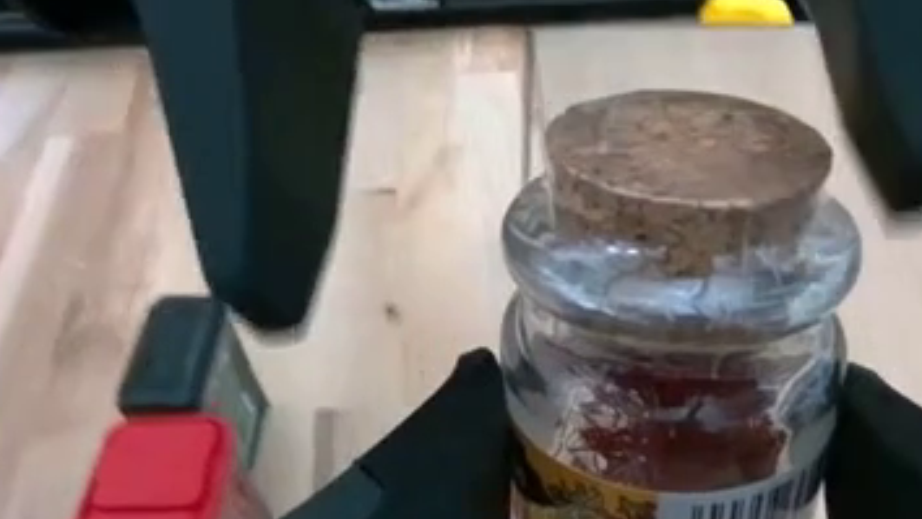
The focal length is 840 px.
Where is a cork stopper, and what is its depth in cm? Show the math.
Position in the image: (688, 163)
Edges: (553, 183), (821, 183)
Apparent size = 821 - 553 = 268 px
Real size ≈ 2.6 cm
Depth = focal length · real size / apparent size = 840 · 2.6 / 268 = 8.1 cm
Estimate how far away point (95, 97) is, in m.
0.570
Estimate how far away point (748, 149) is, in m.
0.086
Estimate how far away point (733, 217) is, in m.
0.077
